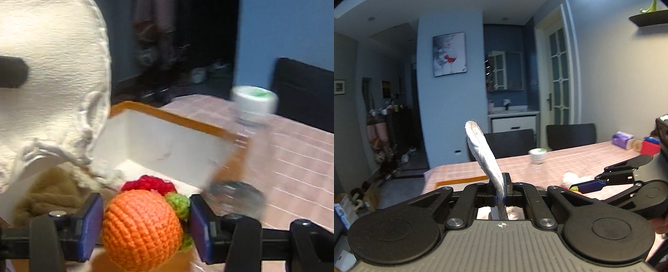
So how far away from us is the orange crocheted ball @ (141,230) in this picture? Measure in centimetres. Leave out the unit. Answer: 12.4
Is the open box @ (172,136) or the point at (250,181) the nearer one? Answer: point at (250,181)
From where this photo was taken, how far away is the jar @ (253,98)? Measure in centimetres. Leave out the unit. Answer: 25.3
Say whether the point at (141,67) is located less than 100 centimeters from the camera that shot this. Write 1 for yes and 0 for no. Answer: 0
